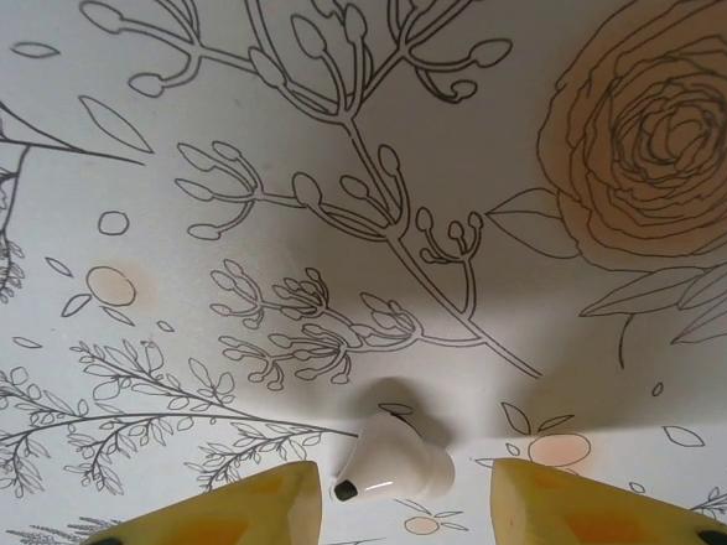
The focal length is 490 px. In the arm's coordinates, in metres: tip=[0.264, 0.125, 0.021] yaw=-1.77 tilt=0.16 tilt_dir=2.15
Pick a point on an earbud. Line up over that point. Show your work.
Earbud: pixel (391, 463)
Spot straight below the gripper: (406, 481)
Gap right in the picture ~ -0.003 m
Gap up in the picture ~ 0.004 m
Picture right, in the arm's axes = (cos(yaw), sin(yaw)) = (cos(-1.77), sin(-1.77)) = (-0.198, -0.980)
Picture up, in the arm's axes = (-sin(yaw), cos(yaw)) = (0.980, -0.198)
Move = gap right * picture right + gap up * picture up = -0.003 * (-0.198, -0.980) + 0.004 * (0.980, -0.198) = (0.005, 0.002) m
New position = tip + move = (0.264, 0.125) + (0.005, 0.002) = (0.269, 0.127) m
Distance to move = sqrt(0.005**2 + 0.002**2) = 0.005 m
Lined up before moving (within 0.02 m)? 0.005 < 0.02, so yes
